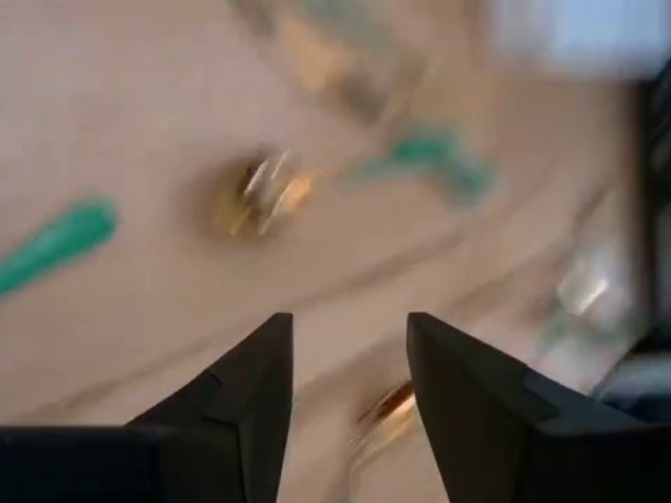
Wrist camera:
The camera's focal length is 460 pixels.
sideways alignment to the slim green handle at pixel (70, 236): 10.5cm to the left
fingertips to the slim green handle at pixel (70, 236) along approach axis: 7.6cm
